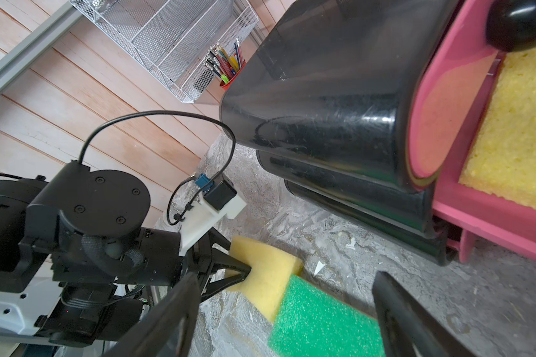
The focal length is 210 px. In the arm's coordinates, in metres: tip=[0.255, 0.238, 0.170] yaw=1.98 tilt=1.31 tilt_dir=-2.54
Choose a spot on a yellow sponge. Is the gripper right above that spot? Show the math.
Yellow sponge: at (274, 265)
Where the gripper would land: (397, 338)
Offset right in the image ≈ -0.122 m
Offset up in the image ≈ 0.077 m
Image right, in the arm's axes = (cos(yaw), sin(yaw)) = (cos(1.98), sin(1.98)) = (-0.398, 0.917)
Image up, in the arm's axes = (-sin(yaw), cos(yaw)) = (-0.917, -0.398)
Move = offset right × image right + offset up × image up = -0.122 × (-0.398, 0.917) + 0.077 × (-0.917, -0.398) = (-0.022, -0.143) m
Target = tip + move = (0.255, 0.238) + (-0.022, -0.143) = (0.233, 0.095) m
Distance to move = √((-0.022)² + (-0.143)²) = 0.145 m
Lined up (within 0.02 m)? 0.145 ≥ 0.02, so no
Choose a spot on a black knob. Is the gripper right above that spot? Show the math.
Black knob: at (534, 7)
Where the gripper would land: (397, 338)
Offset right in the image ≈ 0.137 m
Offset up in the image ≈ 0.083 m
Image right, in the arm's axes = (cos(yaw), sin(yaw)) = (cos(1.98), sin(1.98)) = (-0.398, 0.917)
Image up, in the arm's axes = (-sin(yaw), cos(yaw)) = (-0.917, -0.398)
Move = offset right × image right + offset up × image up = 0.137 × (-0.398, 0.917) + 0.083 × (-0.917, -0.398) = (-0.131, 0.093) m
Target = tip + move = (0.255, 0.238) + (-0.131, 0.093) = (0.124, 0.331) m
Distance to move = √((-0.131)² + 0.093²) = 0.161 m
Lined up (within 0.02 m)? 0.161 ≥ 0.02, so no
